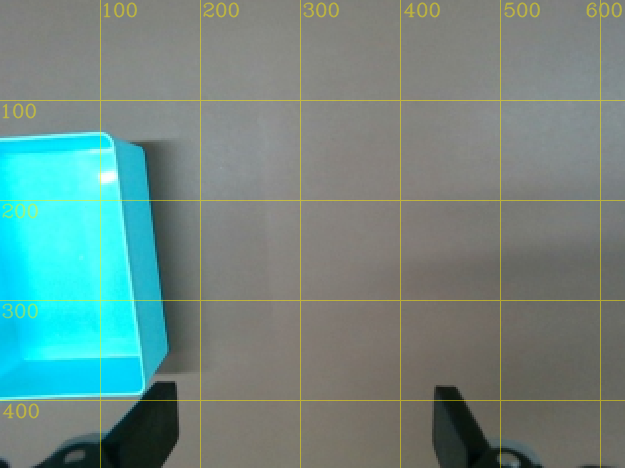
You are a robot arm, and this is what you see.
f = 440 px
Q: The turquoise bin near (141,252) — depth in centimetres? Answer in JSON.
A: {"result_cm": 56.7}
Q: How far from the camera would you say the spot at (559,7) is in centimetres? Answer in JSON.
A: {"result_cm": 54.3}
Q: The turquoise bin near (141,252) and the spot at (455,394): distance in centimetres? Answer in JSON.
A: {"result_cm": 50.6}
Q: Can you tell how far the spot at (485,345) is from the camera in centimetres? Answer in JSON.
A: {"result_cm": 61.1}
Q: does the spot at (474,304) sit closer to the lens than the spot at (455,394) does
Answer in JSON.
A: {"result": false}
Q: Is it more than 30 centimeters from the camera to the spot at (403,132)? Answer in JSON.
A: {"result": true}
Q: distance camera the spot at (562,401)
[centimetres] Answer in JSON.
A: {"result_cm": 61.5}
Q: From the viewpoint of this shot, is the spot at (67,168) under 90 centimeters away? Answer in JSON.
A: {"result": true}
